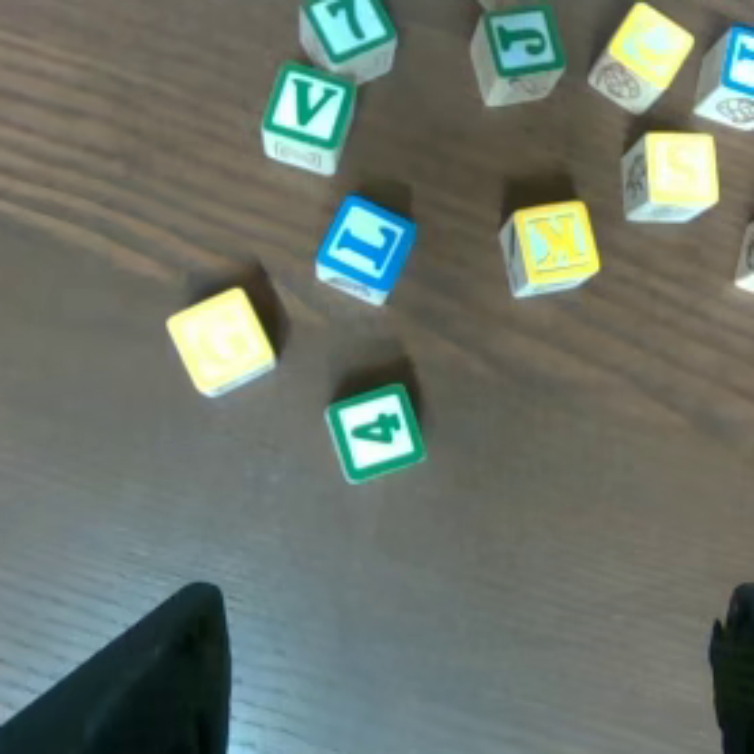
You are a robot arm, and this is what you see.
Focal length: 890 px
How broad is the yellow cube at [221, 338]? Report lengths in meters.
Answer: 0.031 meters.
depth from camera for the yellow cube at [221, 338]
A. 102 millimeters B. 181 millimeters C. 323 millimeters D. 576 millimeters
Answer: C
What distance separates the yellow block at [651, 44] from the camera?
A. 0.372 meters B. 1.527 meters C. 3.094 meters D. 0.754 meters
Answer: A
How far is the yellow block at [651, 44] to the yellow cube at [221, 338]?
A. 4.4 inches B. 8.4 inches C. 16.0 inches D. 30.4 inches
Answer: B
